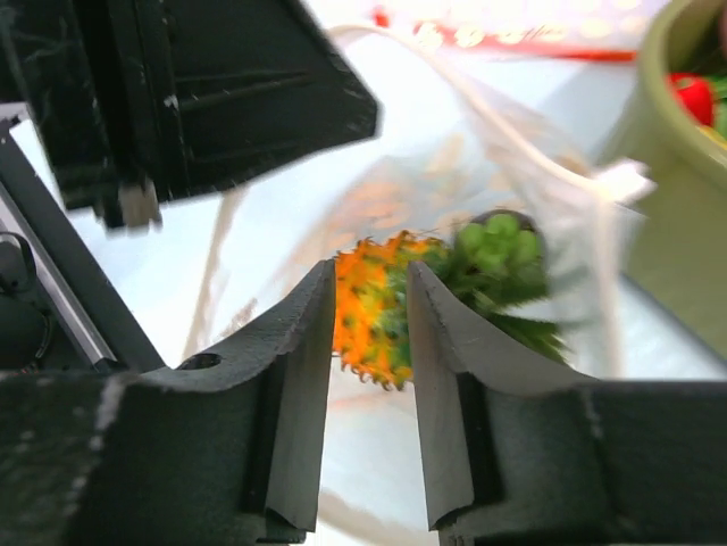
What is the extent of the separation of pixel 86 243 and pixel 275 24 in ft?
1.42

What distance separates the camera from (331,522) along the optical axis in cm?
32.7

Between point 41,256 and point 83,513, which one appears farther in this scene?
point 41,256

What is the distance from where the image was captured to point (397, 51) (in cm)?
57.7

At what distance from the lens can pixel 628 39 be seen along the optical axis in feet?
1.83

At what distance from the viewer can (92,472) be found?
35 millimetres

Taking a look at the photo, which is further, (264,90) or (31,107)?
(264,90)

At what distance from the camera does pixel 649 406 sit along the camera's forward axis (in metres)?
0.03

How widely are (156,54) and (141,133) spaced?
17mm

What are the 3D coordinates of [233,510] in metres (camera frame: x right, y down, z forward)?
(-0.018, 0.033, 0.061)

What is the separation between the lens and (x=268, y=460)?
7.1 centimetres

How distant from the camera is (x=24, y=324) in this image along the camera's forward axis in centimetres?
38.2

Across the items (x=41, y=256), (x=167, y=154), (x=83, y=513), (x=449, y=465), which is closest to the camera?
(x=83, y=513)

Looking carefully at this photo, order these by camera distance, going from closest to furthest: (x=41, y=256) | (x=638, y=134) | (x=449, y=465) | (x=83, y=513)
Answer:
1. (x=83, y=513)
2. (x=449, y=465)
3. (x=638, y=134)
4. (x=41, y=256)

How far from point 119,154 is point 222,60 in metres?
0.04

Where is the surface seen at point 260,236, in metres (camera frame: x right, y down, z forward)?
(-0.105, -0.037, 0.448)

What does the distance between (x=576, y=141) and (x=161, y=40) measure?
0.49 m

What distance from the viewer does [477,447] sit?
0.06 metres

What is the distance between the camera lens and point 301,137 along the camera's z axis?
143 millimetres

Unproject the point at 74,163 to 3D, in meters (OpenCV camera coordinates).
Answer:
(-0.062, -0.023, 0.094)

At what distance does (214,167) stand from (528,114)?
47.9 centimetres

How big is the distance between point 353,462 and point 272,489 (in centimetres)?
29.4

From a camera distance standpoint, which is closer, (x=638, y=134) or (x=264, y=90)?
(x=264, y=90)
